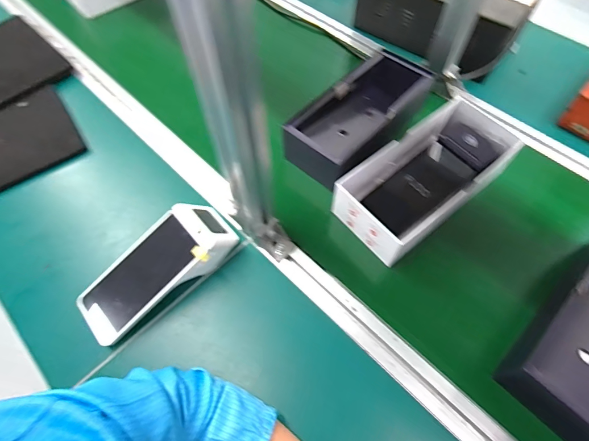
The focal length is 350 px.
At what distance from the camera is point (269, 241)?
50.4cm

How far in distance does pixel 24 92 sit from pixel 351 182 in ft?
2.028

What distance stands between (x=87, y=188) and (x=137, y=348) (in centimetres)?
27.3

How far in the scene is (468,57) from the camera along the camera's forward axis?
0.629m

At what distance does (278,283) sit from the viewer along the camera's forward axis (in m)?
0.480

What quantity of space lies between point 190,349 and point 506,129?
53.7cm

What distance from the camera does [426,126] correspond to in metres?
0.534

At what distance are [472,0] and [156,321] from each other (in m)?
0.637

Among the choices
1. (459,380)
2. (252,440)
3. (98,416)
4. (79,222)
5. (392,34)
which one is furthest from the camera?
(392,34)

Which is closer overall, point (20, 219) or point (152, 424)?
point (152, 424)

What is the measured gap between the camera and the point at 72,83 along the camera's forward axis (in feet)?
2.194

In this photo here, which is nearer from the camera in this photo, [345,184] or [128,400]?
[128,400]

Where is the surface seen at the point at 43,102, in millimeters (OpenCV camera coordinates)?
(-453, -213, 641)

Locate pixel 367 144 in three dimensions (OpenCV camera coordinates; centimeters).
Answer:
(10.7, -11.2, 52.2)

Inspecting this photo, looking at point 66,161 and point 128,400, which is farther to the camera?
point 66,161

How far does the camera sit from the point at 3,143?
23.40 inches

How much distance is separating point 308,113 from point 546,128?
426 mm

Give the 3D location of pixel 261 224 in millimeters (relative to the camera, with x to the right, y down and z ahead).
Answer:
(-44, 5, 473)

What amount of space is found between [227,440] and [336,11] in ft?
2.922

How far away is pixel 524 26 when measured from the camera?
0.730 metres

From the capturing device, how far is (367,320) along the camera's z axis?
44.8cm

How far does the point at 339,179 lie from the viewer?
47.8cm

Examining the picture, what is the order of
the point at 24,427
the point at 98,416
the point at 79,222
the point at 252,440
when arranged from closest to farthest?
the point at 24,427 < the point at 98,416 < the point at 252,440 < the point at 79,222
